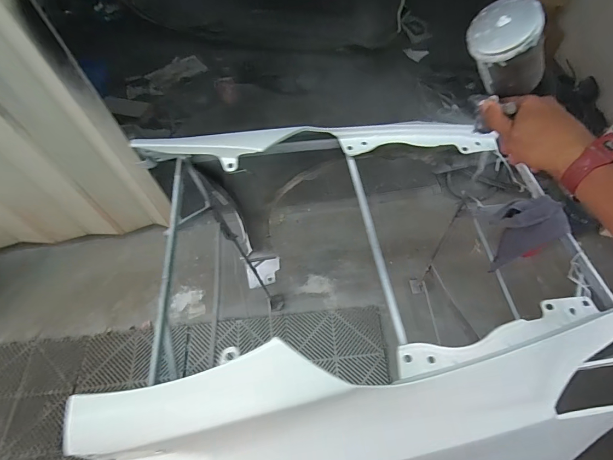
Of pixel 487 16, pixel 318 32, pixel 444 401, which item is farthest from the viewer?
pixel 318 32

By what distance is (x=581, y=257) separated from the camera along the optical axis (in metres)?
0.541

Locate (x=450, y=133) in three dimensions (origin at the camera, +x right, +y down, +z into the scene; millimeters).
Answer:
(302, -202, 690)

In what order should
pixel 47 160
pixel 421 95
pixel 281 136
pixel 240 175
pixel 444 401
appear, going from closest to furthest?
pixel 444 401 → pixel 281 136 → pixel 240 175 → pixel 47 160 → pixel 421 95

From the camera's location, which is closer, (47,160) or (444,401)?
(444,401)

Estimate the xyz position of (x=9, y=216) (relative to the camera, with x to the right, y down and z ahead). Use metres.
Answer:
(-1.234, -0.060, 1.615)

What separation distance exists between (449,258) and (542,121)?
1346mm

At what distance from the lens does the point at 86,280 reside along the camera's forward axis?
1636 mm

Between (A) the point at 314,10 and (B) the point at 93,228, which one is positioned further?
(A) the point at 314,10

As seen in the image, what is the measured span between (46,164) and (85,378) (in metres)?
0.825

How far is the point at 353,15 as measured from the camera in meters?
2.290

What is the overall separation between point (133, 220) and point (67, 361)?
611 millimetres

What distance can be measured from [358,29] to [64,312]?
2257 mm

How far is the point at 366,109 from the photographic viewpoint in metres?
1.975

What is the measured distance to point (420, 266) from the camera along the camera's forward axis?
1671 mm

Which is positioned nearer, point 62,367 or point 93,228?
point 62,367

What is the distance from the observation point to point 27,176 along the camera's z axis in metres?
1.409

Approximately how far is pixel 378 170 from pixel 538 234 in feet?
4.117

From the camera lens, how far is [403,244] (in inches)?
68.48

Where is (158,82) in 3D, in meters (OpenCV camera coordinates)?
(-0.931, -0.951, 2.351)

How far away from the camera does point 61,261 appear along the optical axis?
167.7 centimetres

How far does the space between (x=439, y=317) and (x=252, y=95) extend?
5.630 ft

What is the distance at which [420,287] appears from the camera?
5.020 ft
